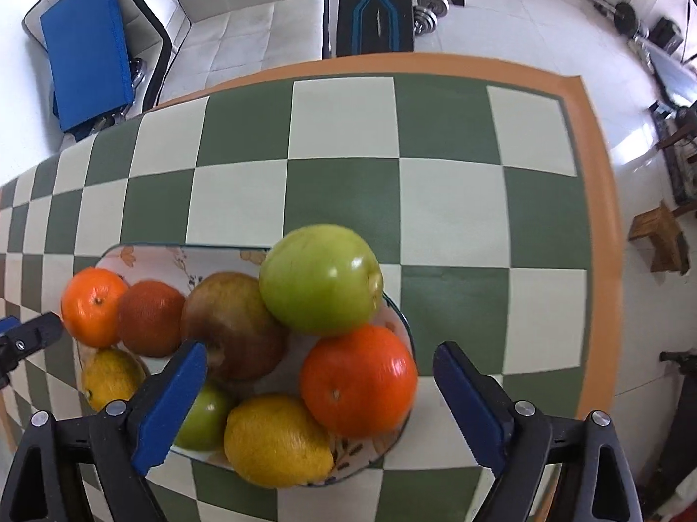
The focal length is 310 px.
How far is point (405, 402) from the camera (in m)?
0.131
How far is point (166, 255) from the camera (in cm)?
19.6
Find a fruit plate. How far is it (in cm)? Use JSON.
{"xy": [182, 266], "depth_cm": 20.0}
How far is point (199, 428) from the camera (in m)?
0.151
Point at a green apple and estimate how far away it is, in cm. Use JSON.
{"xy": [322, 284], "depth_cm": 12.9}
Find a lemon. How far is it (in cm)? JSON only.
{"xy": [275, 444], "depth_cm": 13.3}
